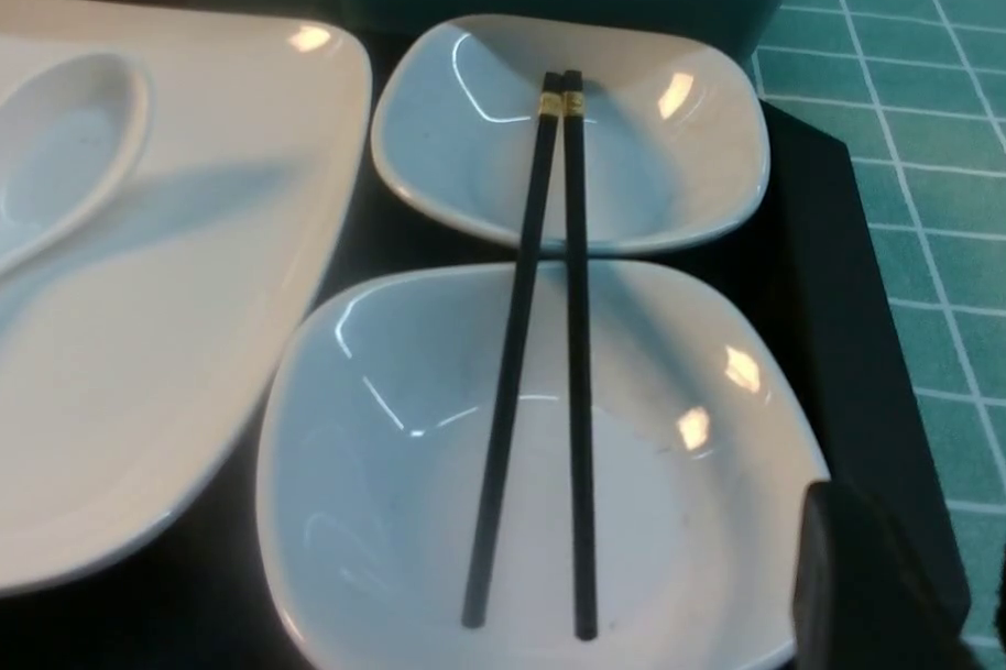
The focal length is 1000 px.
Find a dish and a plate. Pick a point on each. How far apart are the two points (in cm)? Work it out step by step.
Dish: pixel (57, 409), depth ≈ 25.7 cm
Plate: pixel (708, 459), depth ≈ 26.2 cm
Gap in the image plane ≈ 16.8 cm
Depth gap = 26.2 − 25.7 = 0.5 cm
Distance = √(gap in the image plane² + depth gap²) = √(16.8² + 0.5²) = 16.8 cm
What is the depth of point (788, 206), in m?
0.311
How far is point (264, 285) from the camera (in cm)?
29.5
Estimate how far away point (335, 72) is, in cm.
33.6
